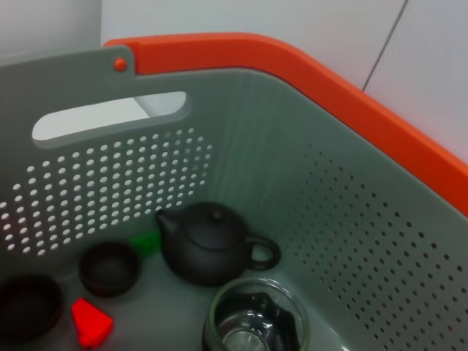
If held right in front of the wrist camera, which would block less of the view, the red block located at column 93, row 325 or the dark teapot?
the red block
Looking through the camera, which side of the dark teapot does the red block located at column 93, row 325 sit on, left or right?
left
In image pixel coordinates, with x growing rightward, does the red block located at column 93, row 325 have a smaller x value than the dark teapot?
yes
